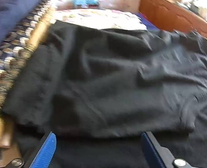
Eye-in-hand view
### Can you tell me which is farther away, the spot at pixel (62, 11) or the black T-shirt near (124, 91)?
The spot at pixel (62, 11)

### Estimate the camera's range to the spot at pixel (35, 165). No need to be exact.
Roughly 7 centimeters

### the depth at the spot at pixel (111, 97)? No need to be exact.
Roughly 15 centimeters

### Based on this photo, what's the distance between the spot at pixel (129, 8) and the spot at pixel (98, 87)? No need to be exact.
Roughly 210 centimeters

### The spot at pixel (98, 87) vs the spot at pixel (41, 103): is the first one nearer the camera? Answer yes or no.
No

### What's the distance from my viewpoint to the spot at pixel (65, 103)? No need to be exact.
Roughly 14 centimeters

